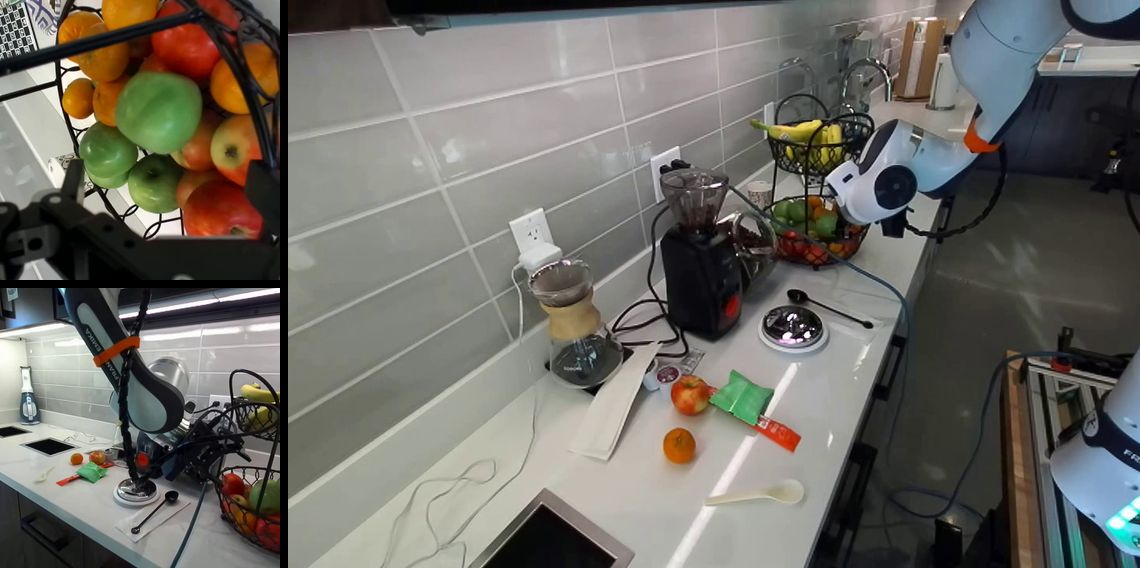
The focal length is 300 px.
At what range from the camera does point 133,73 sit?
316 mm

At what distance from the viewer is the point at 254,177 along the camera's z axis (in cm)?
15.8

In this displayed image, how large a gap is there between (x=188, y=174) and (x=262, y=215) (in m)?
0.164

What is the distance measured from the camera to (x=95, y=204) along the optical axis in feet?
1.815

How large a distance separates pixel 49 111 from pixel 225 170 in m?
0.556

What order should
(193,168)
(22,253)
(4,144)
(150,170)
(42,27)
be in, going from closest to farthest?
1. (22,253)
2. (193,168)
3. (150,170)
4. (42,27)
5. (4,144)

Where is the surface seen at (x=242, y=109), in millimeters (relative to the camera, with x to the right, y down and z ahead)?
(76, -23, 233)

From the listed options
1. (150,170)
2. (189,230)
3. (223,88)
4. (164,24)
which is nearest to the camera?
(164,24)

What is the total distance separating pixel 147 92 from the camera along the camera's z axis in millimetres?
238

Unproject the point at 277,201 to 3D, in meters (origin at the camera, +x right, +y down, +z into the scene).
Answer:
(0.059, 0.027, 0.138)

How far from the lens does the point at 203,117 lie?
28.6 centimetres

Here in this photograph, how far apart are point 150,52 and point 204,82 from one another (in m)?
0.067

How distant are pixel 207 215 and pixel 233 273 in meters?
0.175

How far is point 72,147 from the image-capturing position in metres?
0.661

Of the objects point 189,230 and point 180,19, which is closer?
point 180,19

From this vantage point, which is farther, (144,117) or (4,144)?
(4,144)

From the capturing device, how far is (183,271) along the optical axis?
0.245 ft

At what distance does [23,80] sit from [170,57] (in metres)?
0.619

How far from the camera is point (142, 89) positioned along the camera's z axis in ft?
0.790

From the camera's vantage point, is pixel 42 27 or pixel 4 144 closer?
pixel 42 27

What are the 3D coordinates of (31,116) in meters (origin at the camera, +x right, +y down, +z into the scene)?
(-0.267, -0.058, 0.714)

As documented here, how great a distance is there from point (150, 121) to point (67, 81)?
24.7 centimetres

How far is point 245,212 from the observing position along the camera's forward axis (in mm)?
249
